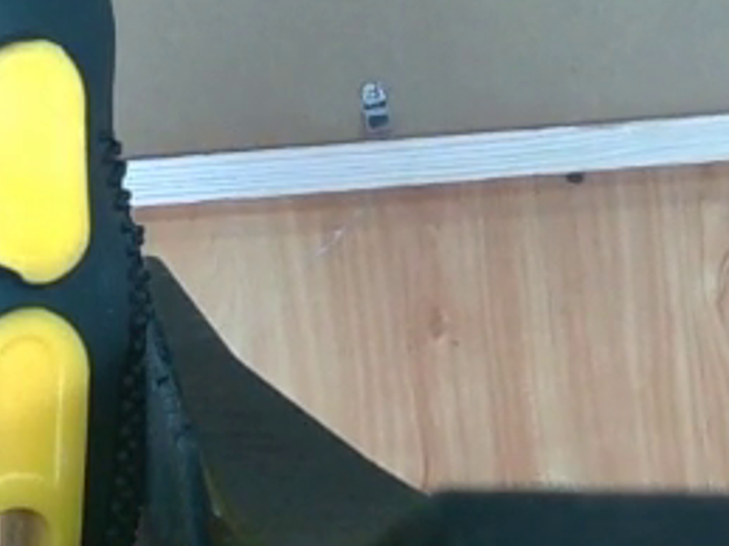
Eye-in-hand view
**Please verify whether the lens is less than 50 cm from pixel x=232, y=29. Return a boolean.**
true

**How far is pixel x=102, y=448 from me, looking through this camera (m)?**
0.109 m

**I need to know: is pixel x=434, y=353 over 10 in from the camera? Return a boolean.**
true

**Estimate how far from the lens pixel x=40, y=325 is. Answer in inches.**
4.1 in

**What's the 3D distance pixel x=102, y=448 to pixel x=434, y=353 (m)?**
0.302 m

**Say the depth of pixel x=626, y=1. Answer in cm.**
40.2 cm

